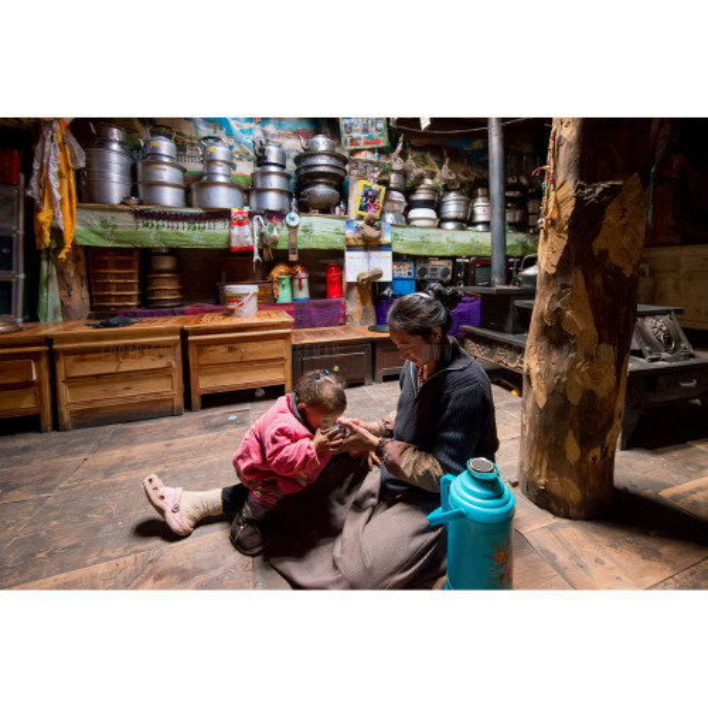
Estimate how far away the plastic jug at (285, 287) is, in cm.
503.9
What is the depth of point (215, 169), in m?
4.309
